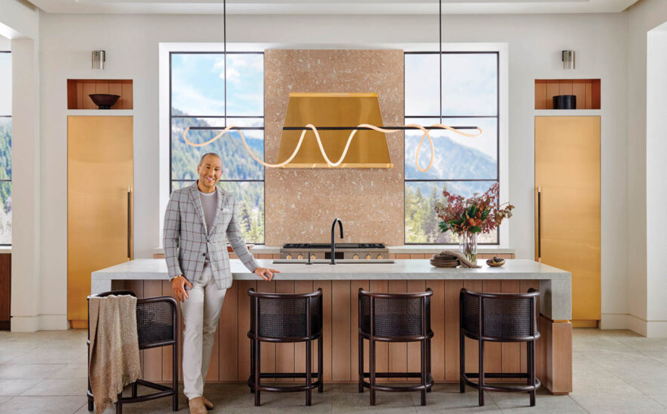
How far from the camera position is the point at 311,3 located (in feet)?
18.2

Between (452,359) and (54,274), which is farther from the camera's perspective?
(54,274)

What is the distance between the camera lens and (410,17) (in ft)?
19.3

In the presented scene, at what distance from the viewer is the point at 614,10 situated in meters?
5.81

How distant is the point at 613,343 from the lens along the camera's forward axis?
206 inches

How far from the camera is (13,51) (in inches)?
222

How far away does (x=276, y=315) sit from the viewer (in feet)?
11.2

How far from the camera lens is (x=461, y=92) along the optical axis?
6375mm

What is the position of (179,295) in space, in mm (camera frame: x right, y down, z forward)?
(-961, 550, 3340)

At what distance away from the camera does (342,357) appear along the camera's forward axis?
3938 mm

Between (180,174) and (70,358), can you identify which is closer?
(70,358)

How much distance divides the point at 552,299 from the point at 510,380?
704 mm

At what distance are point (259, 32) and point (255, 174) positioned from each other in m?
1.57

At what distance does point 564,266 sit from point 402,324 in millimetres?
3203

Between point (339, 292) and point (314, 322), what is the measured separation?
1.51 ft

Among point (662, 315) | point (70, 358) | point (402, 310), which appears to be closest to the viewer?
point (402, 310)

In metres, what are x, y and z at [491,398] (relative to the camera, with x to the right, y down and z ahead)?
(1.07, 1.29, 3.67)

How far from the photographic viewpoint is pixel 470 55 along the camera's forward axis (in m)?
6.36

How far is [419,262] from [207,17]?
3.59 meters

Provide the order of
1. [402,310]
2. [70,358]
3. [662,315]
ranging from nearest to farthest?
[402,310], [70,358], [662,315]

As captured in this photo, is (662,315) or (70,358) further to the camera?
(662,315)

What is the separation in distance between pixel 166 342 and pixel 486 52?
4.86m

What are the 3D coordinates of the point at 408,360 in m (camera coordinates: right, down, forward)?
(0.55, 1.12, 3.93)
